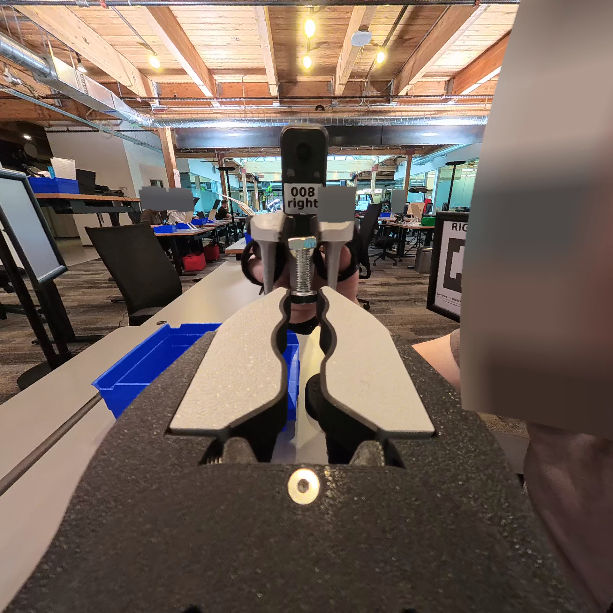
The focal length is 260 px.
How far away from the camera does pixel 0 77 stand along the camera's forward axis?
358.3 centimetres

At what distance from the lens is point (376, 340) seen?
0.093 meters

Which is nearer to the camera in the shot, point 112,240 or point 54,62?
point 112,240

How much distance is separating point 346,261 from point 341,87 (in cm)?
598.0

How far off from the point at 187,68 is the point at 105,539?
561.6cm

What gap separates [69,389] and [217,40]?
5434 mm

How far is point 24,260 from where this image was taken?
2.262 feet

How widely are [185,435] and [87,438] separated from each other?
1.638 ft

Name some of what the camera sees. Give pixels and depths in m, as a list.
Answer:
- grey table [49,414]: 0.452 m
- blue bin [149,361]: 0.495 m
- silver bolt [301,268]: 0.130 m
- nut [303,243]: 0.127 m
- black chair [139,265]: 1.358 m

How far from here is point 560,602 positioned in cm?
4.0

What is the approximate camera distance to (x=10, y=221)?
2.184 ft

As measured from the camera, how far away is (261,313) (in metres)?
0.105

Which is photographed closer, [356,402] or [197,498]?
[197,498]

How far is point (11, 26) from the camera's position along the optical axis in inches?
129.88

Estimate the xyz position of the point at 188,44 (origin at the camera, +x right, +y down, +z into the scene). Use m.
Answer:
(-1.750, -3.902, 3.826)

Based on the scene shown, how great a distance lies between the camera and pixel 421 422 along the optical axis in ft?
0.215

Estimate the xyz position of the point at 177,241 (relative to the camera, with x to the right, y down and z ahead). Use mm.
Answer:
(-2226, -1117, 4423)

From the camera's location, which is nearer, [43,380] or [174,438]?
[174,438]
